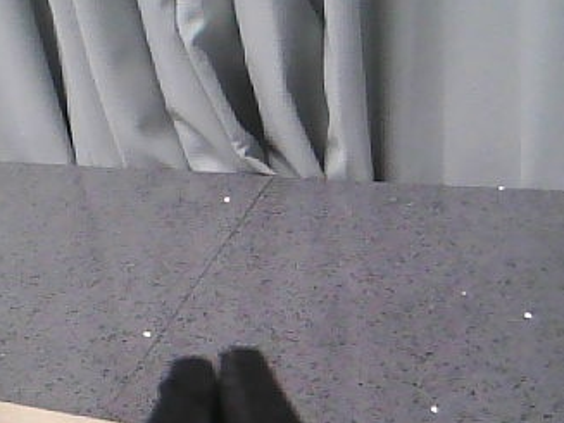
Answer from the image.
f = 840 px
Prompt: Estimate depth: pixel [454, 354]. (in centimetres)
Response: 49.3 cm

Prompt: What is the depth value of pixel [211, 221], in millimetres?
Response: 661 mm

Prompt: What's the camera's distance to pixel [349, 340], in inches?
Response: 20.2 in

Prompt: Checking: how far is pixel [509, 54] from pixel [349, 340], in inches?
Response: 10.2 in

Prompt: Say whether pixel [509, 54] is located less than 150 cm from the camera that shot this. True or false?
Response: true

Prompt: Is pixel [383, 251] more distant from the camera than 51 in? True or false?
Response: false

